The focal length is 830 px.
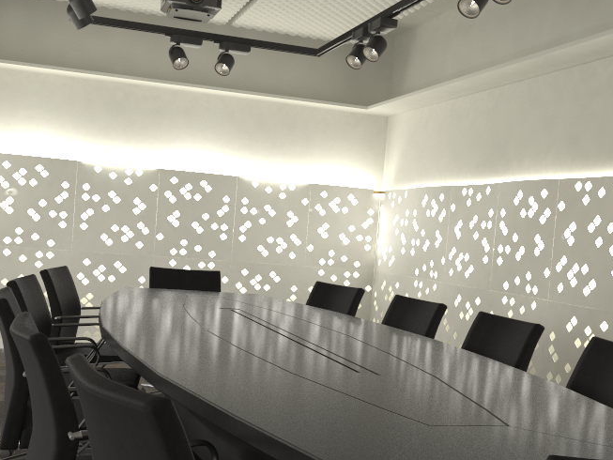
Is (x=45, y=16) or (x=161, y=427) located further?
(x=45, y=16)

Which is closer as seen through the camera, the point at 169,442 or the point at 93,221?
the point at 169,442

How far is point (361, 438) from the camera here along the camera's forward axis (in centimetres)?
146

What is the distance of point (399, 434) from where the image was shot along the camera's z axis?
1.52 m

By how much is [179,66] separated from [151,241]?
1822mm

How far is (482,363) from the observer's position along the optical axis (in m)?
2.55

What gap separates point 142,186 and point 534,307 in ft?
9.81

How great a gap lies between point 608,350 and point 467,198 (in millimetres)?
2928

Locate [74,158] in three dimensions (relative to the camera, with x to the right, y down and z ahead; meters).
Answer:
(-1.71, -0.53, 6.14)

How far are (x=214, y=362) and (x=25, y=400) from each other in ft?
2.14

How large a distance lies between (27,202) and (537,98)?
138 inches

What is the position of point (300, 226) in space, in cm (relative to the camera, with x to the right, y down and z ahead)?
(-5, -2, 655)

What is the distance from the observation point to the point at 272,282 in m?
6.47

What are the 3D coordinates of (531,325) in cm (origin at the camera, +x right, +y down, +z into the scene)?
(81, 34, 301)

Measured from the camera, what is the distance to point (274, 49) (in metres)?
4.89

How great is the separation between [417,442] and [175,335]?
4.28ft

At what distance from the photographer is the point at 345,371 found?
2.20 m

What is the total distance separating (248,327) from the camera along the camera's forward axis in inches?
118

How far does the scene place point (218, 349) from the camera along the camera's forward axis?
7.85 feet

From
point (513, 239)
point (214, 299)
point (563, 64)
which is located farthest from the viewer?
point (513, 239)

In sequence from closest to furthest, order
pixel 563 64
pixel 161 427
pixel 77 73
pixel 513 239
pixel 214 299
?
1. pixel 161 427
2. pixel 214 299
3. pixel 563 64
4. pixel 513 239
5. pixel 77 73

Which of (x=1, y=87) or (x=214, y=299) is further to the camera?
(x=1, y=87)

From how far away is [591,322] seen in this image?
411cm
